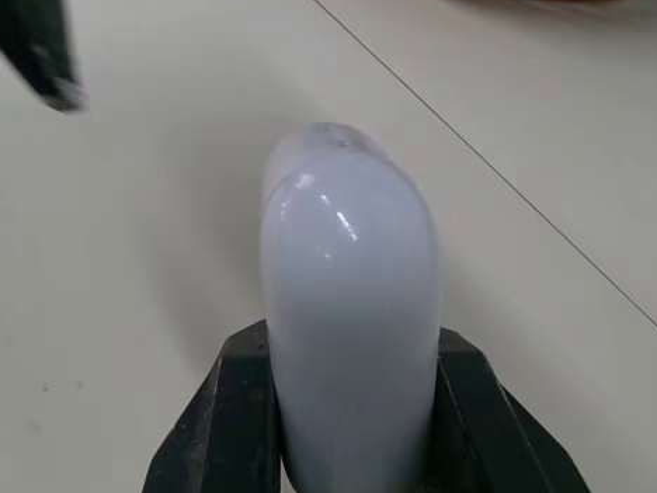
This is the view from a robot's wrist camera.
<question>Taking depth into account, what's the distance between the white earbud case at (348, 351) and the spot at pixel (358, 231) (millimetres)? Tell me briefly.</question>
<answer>Around 14 millimeters.</answer>
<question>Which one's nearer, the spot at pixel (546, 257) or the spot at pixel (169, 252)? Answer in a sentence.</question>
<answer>The closer one is the spot at pixel (169, 252).</answer>
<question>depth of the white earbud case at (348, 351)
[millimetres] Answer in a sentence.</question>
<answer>The camera is 62 millimeters from the white earbud case at (348, 351).</answer>
